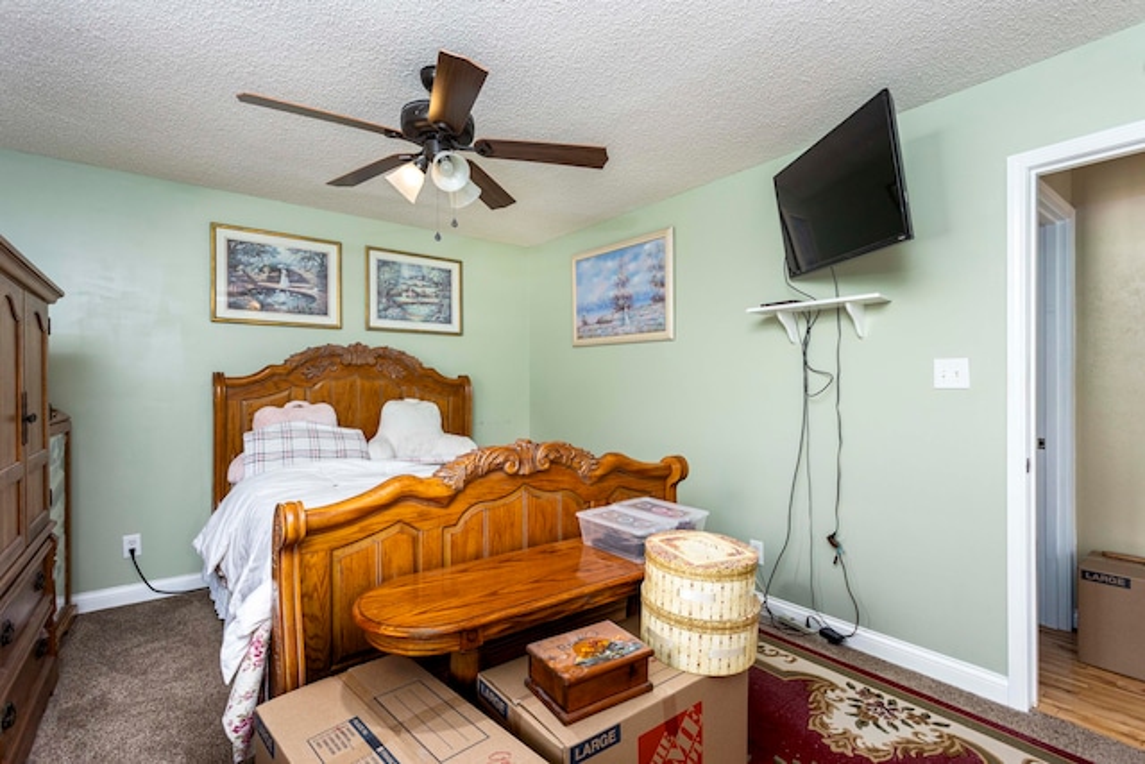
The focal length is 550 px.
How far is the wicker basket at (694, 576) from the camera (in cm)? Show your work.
Edge pixels: (643, 577), (756, 576)
Physical size ≈ 31.1 cm
Size in the image = √((756 - 643)² + (577 - 576)²) = 113 px
Distance from the camera = focal length · physical size / size in the image = 550 · 31.1 / 113 = 151.4 cm
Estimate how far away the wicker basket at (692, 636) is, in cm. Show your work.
Edge pixels: (640, 633), (756, 649)
Physical size ≈ 32.0 cm
Size in the image = √((756 - 640)² + (649 - 633)²) = 117 px
Distance from the camera = focal length · physical size / size in the image = 550 · 32.0 / 117 = 150.4 cm
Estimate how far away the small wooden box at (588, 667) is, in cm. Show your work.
Edge pixels: (531, 692), (646, 645)
Physical size ≈ 30.5 cm
Size in the image = √((646 - 531)² + (692 - 645)²) = 124 px
Distance from the camera = focal length · physical size / size in the image = 550 · 30.5 / 124 = 135.3 cm
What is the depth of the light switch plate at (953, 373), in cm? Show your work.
Edge pixels: (932, 373), (969, 373)
Physical size ≈ 15.1 cm
Size in the image = 969 - 932 = 37 px
Distance from the camera = focal length · physical size / size in the image = 550 · 15.1 / 37 = 224.5 cm
